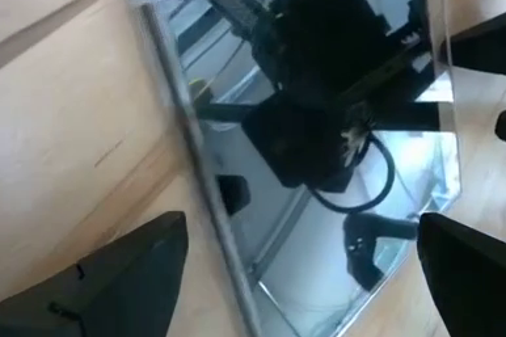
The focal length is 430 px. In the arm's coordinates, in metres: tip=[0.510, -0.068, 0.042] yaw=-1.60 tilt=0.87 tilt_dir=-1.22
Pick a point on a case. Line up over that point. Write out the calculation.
Case: pixel (315, 116)
Spot straight below the gripper: (260, 223)
Offset right in the picture ≈ 0.022 m
Offset up in the picture ≈ 0.031 m
Picture right, in the arm's axes = (cos(yaw), sin(yaw)) = (cos(-1.60), sin(-1.60)) = (-0.029, -1.000)
Picture up, in the arm's axes = (-sin(yaw), cos(yaw)) = (1.000, -0.029)
Move = offset right × picture right + offset up × picture up = 0.022 × (-0.029, -1.000) + 0.031 × (1.000, -0.029) = (0.030, -0.023) m
New position = tip + move = (0.510, -0.068) + (0.030, -0.023) = (0.540, -0.091) m
Length of the move = √(0.030² + (-0.023)²) = 0.038 m
Lined up before the move (within 0.02 m)? 0.038 ≥ 0.02, so no
